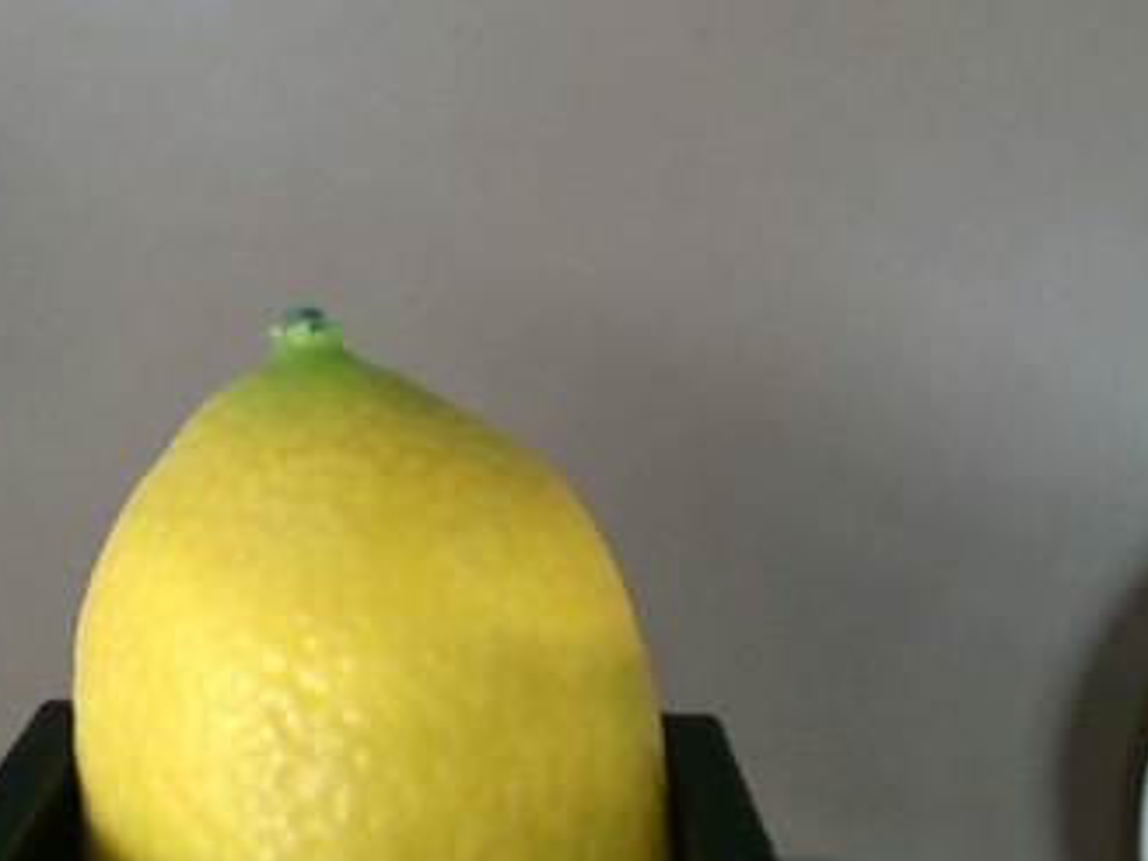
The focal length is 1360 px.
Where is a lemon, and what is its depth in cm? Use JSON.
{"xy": [372, 750], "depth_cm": 11.8}
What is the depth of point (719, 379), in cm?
40.4
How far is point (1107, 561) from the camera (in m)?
0.408
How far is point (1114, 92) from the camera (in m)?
0.395
